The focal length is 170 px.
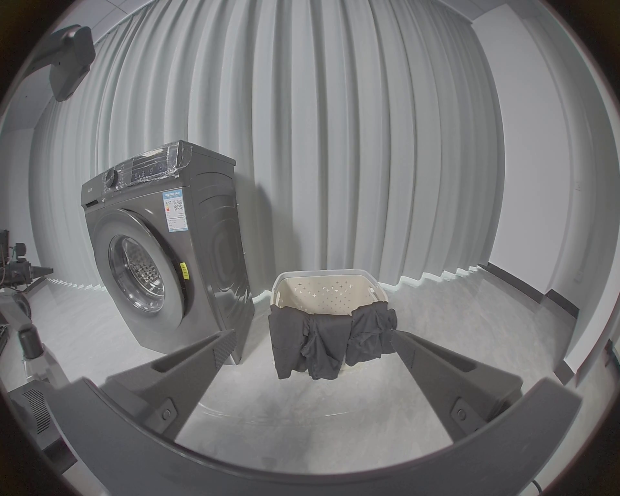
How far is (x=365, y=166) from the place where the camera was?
90.8 cm

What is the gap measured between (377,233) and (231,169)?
87.2cm

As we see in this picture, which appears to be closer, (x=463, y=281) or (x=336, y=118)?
(x=336, y=118)

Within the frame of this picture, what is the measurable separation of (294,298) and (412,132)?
114.3 centimetres

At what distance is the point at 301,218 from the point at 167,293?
75.7 centimetres

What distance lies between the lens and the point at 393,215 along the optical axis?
1.012m

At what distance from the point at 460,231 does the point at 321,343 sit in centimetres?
140.9

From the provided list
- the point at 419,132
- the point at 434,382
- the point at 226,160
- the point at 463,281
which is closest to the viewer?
the point at 434,382

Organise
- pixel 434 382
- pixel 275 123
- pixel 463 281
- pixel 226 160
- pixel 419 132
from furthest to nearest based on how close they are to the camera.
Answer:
pixel 463 281 → pixel 419 132 → pixel 275 123 → pixel 226 160 → pixel 434 382

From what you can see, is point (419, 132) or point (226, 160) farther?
point (419, 132)

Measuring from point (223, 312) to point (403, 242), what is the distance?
3.539 feet

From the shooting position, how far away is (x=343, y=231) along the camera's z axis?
3.218ft

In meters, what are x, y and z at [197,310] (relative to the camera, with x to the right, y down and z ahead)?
(-0.374, 0.210, 0.475)

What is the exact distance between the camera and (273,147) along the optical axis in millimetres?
786

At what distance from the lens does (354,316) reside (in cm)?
47.4

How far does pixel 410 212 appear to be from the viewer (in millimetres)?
991

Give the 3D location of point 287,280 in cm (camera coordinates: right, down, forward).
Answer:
(-9.3, 13.8, 69.4)

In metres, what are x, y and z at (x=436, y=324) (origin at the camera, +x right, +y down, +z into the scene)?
(0.711, 0.434, 0.761)

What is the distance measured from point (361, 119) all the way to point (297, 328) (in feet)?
3.625

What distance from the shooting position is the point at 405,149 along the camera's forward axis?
33.42 inches

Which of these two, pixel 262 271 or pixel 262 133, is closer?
pixel 262 133

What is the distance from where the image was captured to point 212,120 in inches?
28.38

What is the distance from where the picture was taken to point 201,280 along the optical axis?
1.439 ft
